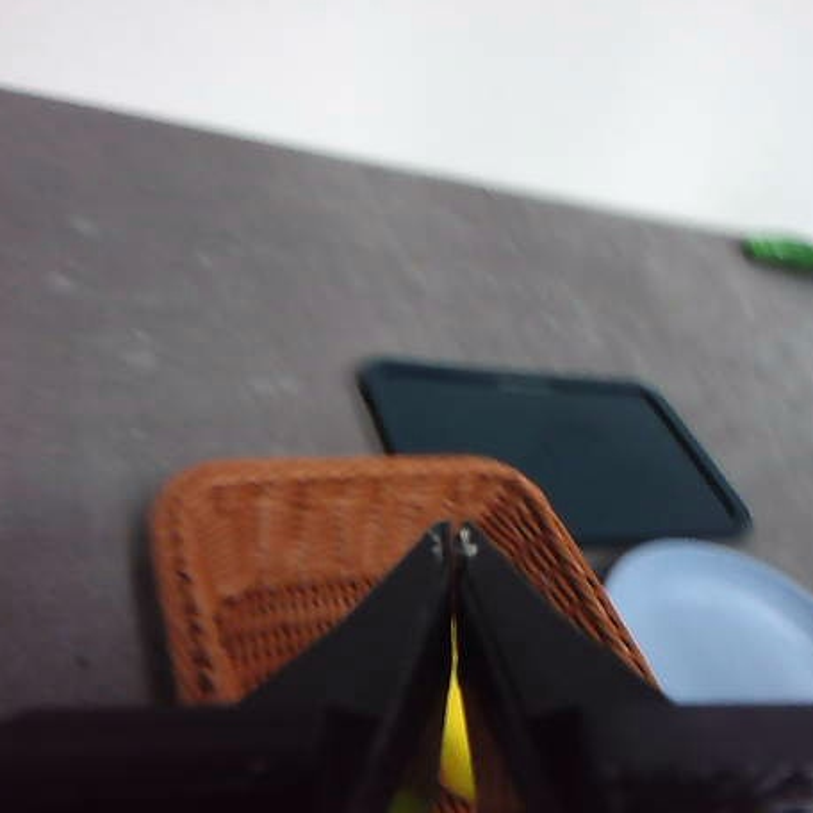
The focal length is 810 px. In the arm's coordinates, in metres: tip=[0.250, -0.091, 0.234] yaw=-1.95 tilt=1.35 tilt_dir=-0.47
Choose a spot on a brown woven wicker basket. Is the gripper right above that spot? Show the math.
Brown woven wicker basket: pixel (316, 573)
Spot straight below the gripper: below the image
Offset right in the image ≈ 0.010 m
Offset up in the image ≈ 0.174 m
Image right, in the arm's axes = (cos(yaw), sin(yaw)) = (cos(-1.95), sin(-1.95)) = (-0.370, -0.929)
Image up, in the arm's axes = (-sin(yaw), cos(yaw)) = (0.929, -0.370)
Move = offset right × image right + offset up × image up = 0.010 × (-0.370, -0.929) + 0.174 × (0.929, -0.370) = (0.158, -0.074) m
Target = tip + move = (0.250, -0.091) + (0.158, -0.074) = (0.408, -0.165) m
Distance to move = √(0.158² + (-0.074)²) = 0.174 m
Lined up (within 0.02 m)? 0.174 ≥ 0.02, so no
